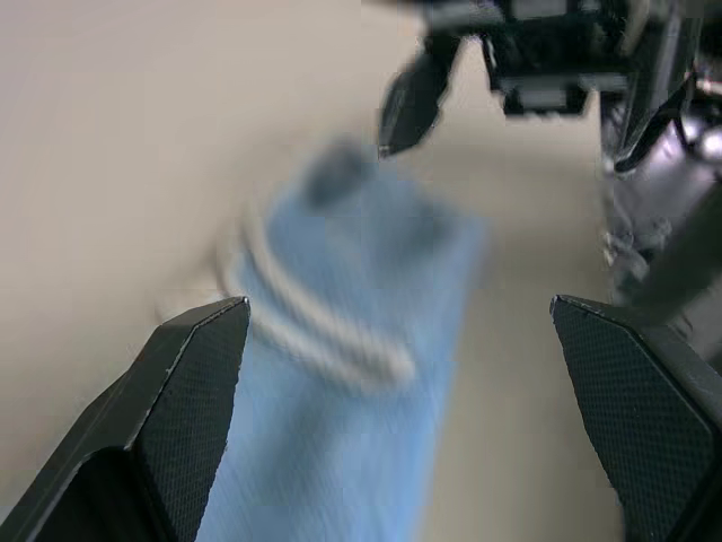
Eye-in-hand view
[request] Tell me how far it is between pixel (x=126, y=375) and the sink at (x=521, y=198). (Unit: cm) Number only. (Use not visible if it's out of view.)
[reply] not visible
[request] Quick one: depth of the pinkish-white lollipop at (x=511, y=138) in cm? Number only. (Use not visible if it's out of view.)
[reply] not visible
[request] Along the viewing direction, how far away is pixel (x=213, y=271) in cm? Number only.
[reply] 23.4
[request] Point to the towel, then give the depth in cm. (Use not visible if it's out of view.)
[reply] (x=349, y=372), 19.2 cm
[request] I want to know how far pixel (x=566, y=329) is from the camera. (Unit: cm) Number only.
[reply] 9.4
